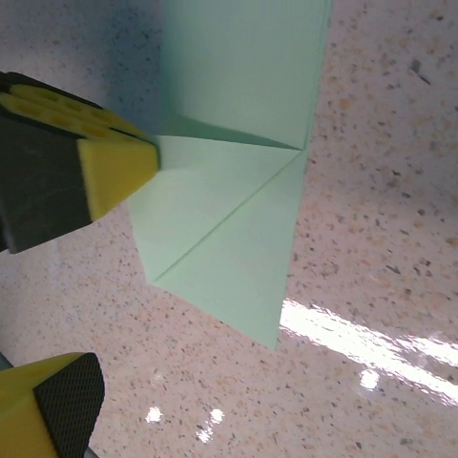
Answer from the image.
### Estimate how far the thin pale mint-green paper sheet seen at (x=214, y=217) sits to the left or right of the gripper tips.
Options: left: 3.3 cm | right: 3.3 cm
left: 3.3 cm

### Distance of the thin pale mint-green paper sheet from the lens?
Options: 18.5 cm | 12.3 cm
18.5 cm

